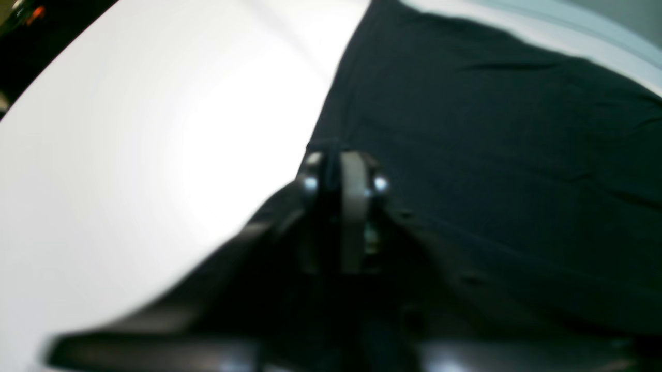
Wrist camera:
i need the depth for the spot at (641, 165)
25.3 cm from the camera.
Which is further into the scene, the spot at (351, 44) or the spot at (574, 179)?
It's the spot at (351, 44).
What's the straight distance from the spot at (15, 111) over to the spot at (351, 44)?
I get 31.9 cm.
Could you estimate how far the spot at (51, 217) is from the camera?
About 20.4 cm.
How far back from the lens is the spot at (272, 118)?
That's 25.9 cm.
Tell me the distance from the camera to the spot at (226, 203).
About 21.8 cm from the camera.
How far back from the lens is the spot at (15, 111)?
That's 24.6 cm.
Distance from the spot at (272, 118) to the spot at (226, 203)?
9.1 cm
